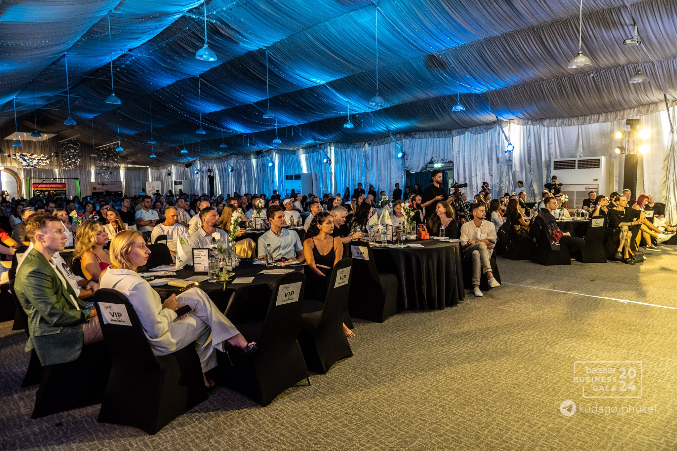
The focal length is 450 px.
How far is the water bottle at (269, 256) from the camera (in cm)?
455.6
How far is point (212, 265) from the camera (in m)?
3.920
